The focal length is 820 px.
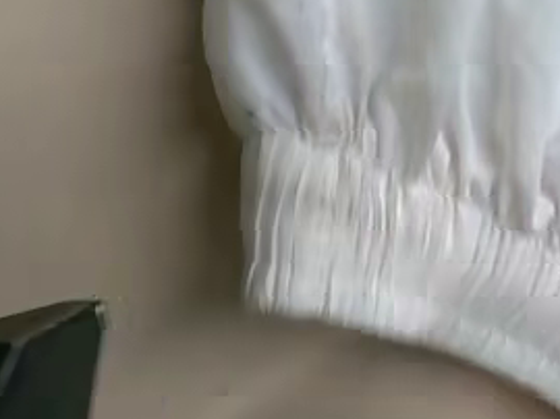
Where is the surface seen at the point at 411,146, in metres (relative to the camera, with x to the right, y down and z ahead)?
(0.019, -0.009, 0.124)

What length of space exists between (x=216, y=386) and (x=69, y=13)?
59mm

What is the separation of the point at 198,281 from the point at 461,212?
41 millimetres

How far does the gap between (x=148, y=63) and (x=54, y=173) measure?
2.1 cm

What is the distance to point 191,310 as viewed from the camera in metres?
0.125

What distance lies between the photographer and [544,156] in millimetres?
133

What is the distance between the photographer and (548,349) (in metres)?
0.134

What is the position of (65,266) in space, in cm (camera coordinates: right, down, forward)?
(-3.1, 0.8, 11.9)

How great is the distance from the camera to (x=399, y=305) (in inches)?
4.94

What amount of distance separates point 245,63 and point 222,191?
2.0 centimetres

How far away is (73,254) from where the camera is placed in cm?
11.9

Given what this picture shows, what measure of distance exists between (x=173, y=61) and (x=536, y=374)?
7.9cm

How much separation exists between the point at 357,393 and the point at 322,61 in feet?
0.182

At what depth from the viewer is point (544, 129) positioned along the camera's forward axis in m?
0.133

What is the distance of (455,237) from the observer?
0.126m

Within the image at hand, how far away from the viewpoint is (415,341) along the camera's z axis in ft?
0.458

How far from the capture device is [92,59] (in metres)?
0.122

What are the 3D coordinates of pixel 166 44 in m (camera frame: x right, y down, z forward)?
(-0.017, -0.024, 0.126)
